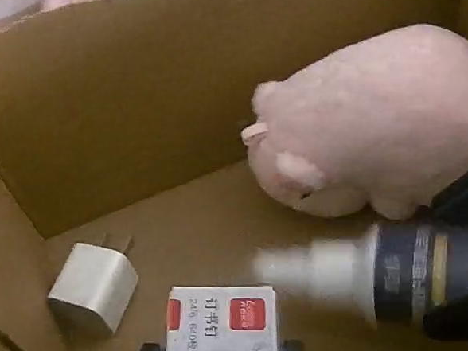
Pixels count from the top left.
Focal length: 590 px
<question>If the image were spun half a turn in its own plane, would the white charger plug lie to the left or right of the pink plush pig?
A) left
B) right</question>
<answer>B) right</answer>
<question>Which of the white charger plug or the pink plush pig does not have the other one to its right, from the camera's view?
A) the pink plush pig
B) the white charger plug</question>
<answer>A) the pink plush pig</answer>
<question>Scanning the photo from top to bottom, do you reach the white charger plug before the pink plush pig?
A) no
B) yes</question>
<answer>A) no</answer>
